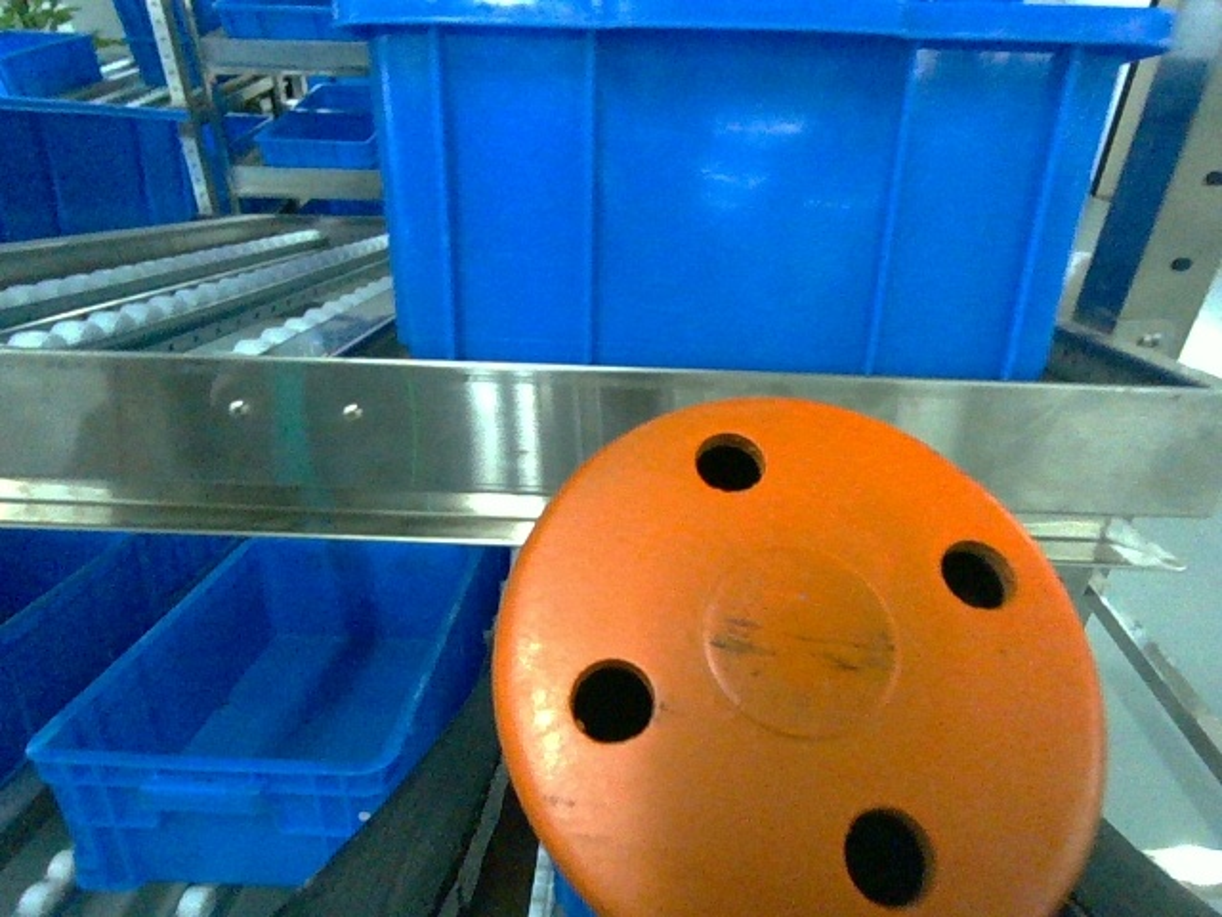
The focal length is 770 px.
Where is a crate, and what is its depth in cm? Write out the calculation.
Position in the image: (804, 186)
Edge pixels: (386, 189), (1087, 189)
Size in pixels = 1087 - 386 = 701 px
True size ≈ 31.4 cm
Distance = focal length · true size / size in pixels = 770 · 31.4 / 701 = 34.5 cm
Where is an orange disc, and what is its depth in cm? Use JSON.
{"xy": [795, 682], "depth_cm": 7.6}
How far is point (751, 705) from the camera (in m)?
0.075
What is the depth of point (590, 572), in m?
0.079
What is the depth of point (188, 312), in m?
0.666
